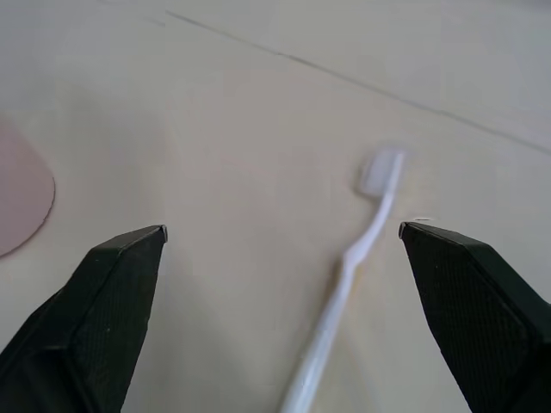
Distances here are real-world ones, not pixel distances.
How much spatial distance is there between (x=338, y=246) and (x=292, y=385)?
0.077 meters

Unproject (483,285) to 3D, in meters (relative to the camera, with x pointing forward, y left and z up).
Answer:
(0.066, -0.042, -0.016)

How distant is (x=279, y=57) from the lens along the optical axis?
0.288m

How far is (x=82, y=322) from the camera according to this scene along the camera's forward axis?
0.188 ft

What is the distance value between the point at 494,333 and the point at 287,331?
11.2 cm

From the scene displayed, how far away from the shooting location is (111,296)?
6.6cm

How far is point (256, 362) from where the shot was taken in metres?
0.155

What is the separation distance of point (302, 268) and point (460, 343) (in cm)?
11.5

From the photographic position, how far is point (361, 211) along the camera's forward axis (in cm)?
20.5

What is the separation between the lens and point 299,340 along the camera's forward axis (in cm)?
16.0

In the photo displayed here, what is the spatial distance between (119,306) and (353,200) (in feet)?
0.544

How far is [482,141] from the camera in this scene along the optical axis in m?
0.238

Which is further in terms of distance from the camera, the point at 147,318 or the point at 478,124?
the point at 478,124

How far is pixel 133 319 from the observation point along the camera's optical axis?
0.075 m

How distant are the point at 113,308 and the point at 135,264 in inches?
0.56

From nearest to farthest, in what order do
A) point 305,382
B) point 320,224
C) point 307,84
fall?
point 305,382 < point 320,224 < point 307,84

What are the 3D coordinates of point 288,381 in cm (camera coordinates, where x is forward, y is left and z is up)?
(15.0, -0.8, -7.8)

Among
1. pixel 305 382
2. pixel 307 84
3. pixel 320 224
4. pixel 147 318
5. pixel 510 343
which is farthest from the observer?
pixel 307 84

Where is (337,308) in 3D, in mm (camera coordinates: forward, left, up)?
(165, -33, -50)

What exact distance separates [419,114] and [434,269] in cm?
19.9

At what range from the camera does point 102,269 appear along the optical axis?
0.068m

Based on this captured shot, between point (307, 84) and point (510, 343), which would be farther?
point (307, 84)

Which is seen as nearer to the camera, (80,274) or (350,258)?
(80,274)
